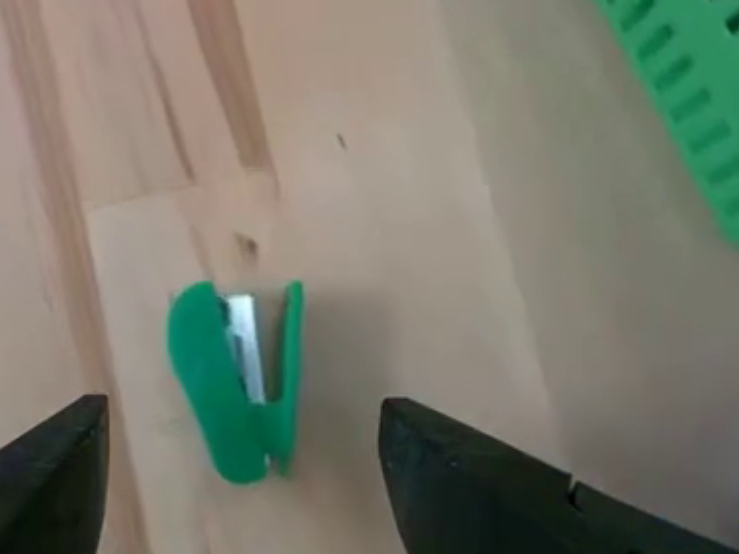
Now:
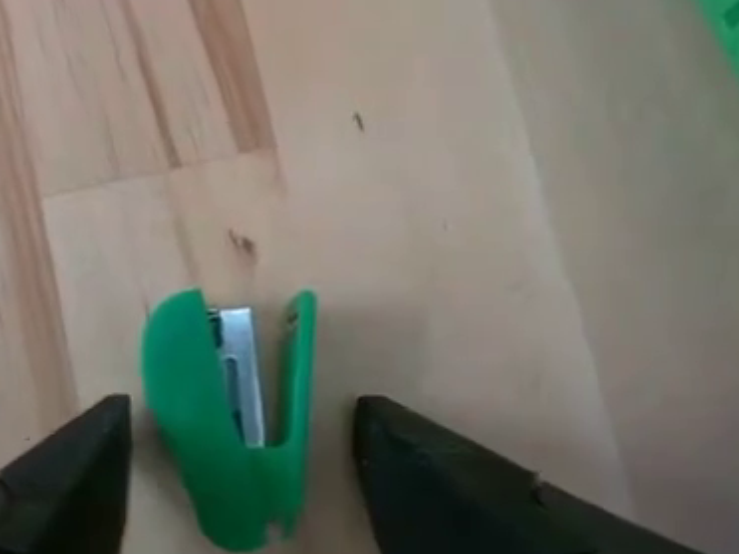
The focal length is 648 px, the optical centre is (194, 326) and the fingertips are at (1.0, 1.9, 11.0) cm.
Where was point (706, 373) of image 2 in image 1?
[627, 356]
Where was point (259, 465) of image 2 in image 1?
[259, 417]
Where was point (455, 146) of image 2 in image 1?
[418, 163]
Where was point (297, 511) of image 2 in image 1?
[290, 450]
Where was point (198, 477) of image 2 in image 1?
[210, 428]
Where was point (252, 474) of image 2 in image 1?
[253, 424]
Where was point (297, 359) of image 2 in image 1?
[289, 335]
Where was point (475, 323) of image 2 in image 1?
[436, 311]
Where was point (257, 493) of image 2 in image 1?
[258, 438]
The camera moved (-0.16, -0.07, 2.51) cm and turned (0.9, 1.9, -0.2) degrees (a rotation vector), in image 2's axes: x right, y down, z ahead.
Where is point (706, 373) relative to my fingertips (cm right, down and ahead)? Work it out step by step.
In image 1: (627, 356)
Lens distortion: small
Without the rotation = (627, 356) rotated by (-0.9, -1.9, 0.2) degrees = (597, 367)
Shift in x = 597 - 706 = -109 px
Pixels from centre = 597 - 194 = 403 px
Depth = (focal length * move right - pixels from centre * move ahead) / shift = (648 * (-0.16) - 403 * 2.51) / (-109) = (-103.68 - 1011.53) / (-109) = -1115.21 / (-109) = 10.2 cm
Right of the camera = (x - centre x) * depth / focal length = (706 - 194) * 10.2 / 648 = 8.1 cm
Down from the camera = (y - centre y) * depth / focal length = (373 - 326) * 10.2 / 648 = 0.7 cm
From the fingertips = (right, down, depth) - fingertips = (8.1, 0.7, 10.2) - (1.0, 1.9, 11.0) = (7.1, -1.2, -0.8) cm
Between the fingers? no
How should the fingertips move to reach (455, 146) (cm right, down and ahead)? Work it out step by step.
In image 1: (418, 163)
Lens distortion: small
Without the rotation = (418, 163) rotated by (-0.9, -1.9, 0.2) degrees = (394, 176)
Shift in x = 394 - 455 = -61 px
Pixels from centre = 394 - 194 = 200 px
Depth = (focal length * move right - pixels from centre * move ahead) / shift = (648 * (-0.16) - 200 * 2.51) / (-61) = (-103.68 - 502) / (-61) = -605.68 / (-61) = 9.9 cm
Right of the camera = (x - centre x) * depth / focal length = (455 - 194) * 9.9 / 648 = 4.0 cm
Down from the camera = (y - centre y) * depth / focal length = (146 - 326) * 9.9 / 648 = -2.8 cm
From the fingertips = (right, down, depth) - fingertips = (4.0, -2.8, 9.9) - (1.0, 1.9, 11.0) = (3.0, -4.7, -1.1) cm
Between the fingers? no
